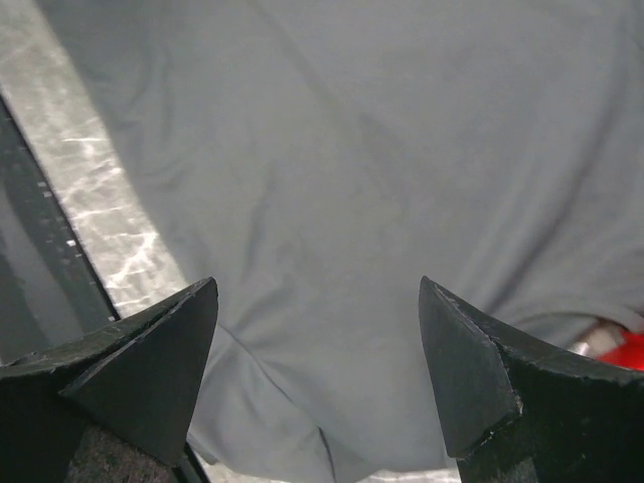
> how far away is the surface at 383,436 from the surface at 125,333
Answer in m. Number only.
0.269
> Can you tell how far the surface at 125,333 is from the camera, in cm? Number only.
9.3
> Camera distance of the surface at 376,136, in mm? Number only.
319
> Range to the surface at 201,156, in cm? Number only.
34.1
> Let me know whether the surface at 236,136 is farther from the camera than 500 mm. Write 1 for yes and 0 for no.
0
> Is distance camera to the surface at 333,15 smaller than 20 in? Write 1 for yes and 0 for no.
1
